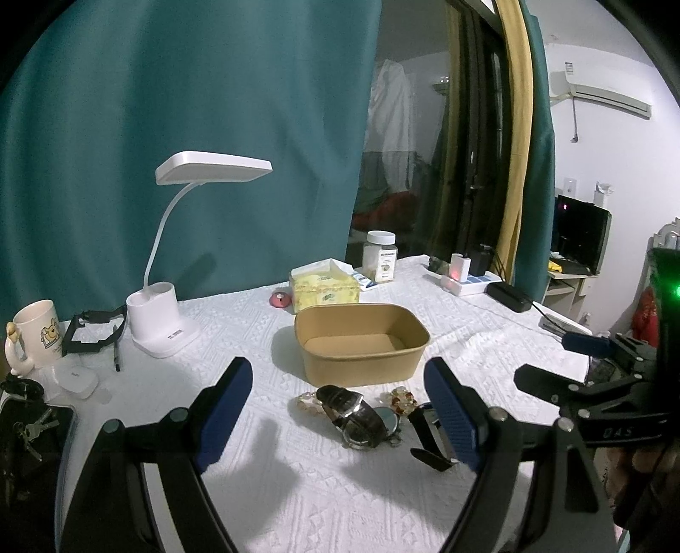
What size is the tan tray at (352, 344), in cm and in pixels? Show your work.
Physical size: about 17.4 cm
Edges: (301, 347), (428, 341)
Size in the image = sqrt((428 - 301)^2 + (347 - 341)^2) = 127 px
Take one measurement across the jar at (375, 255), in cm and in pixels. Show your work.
Physical size: about 8.0 cm
Edges: (362, 255), (396, 257)
Size in the image = sqrt((396 - 362)^2 + (257 - 255)^2) = 34 px
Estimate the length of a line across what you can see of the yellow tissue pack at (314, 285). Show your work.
Physical size: about 11.8 cm
Edges: (292, 289), (355, 279)
Size in the image = sqrt((355 - 292)^2 + (289 - 279)^2) = 64 px
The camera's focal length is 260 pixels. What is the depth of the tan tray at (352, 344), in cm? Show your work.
Depth = focal length * physical size / size in the image = 260 * 17.4 / 127 = 35.6 cm
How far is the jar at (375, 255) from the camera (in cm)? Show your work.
Depth = focal length * physical size / size in the image = 260 * 8.0 / 34 = 61.2 cm
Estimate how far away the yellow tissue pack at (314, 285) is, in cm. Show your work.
Depth = focal length * physical size / size in the image = 260 * 11.8 / 64 = 47.9 cm
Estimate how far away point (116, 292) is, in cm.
37.1
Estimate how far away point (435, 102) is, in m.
1.233
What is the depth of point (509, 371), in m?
0.321
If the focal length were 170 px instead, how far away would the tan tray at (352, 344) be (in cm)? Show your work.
Depth = focal length * physical size / size in the image = 170 * 17.4 / 127 = 23.3 cm
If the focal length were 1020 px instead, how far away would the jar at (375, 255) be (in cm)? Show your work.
Depth = focal length * physical size / size in the image = 1020 * 8.0 / 34 = 240.0 cm
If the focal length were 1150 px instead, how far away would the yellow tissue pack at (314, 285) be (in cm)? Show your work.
Depth = focal length * physical size / size in the image = 1150 * 11.8 / 64 = 212.0 cm
